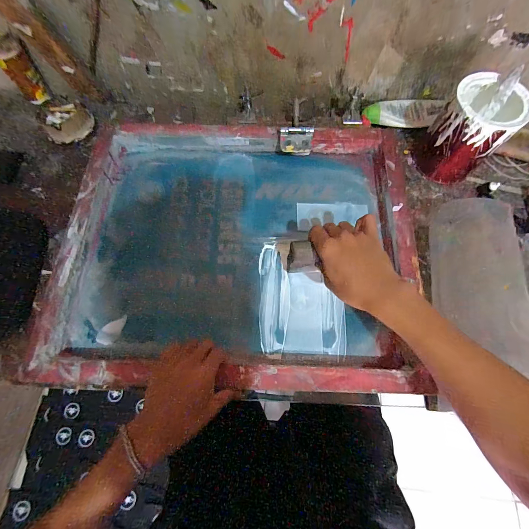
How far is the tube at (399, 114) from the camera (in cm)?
56.6
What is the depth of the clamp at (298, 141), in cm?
52.9
